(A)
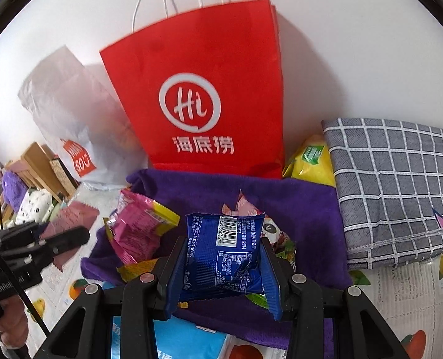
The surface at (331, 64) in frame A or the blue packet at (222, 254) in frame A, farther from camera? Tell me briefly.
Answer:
I think the surface at (331, 64) in frame A.
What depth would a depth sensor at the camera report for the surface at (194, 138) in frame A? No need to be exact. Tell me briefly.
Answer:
Approximately 26 cm.
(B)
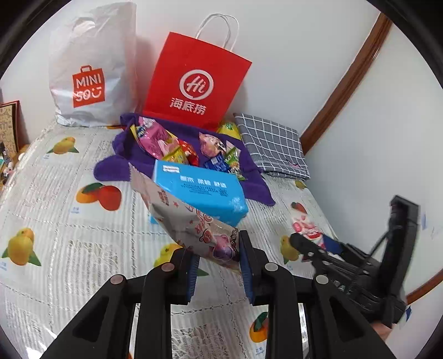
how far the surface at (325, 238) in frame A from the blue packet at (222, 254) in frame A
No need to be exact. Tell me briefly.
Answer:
Around 16 cm, point to point.
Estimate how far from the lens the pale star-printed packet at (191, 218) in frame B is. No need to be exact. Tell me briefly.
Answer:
Somewhere near 9 cm.
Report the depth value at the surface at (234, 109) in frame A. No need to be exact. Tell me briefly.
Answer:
21 cm or so.
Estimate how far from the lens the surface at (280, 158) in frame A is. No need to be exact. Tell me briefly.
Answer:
Estimated at 26 cm.
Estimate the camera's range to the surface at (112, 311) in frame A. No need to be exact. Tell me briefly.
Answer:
Around 6 cm.
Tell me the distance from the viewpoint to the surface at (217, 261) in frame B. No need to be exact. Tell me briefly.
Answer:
About 10 cm from the camera.
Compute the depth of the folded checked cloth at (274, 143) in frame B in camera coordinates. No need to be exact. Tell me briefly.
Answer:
Roughly 59 cm.
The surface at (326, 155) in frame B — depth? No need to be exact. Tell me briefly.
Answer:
Somewhere near 65 cm.
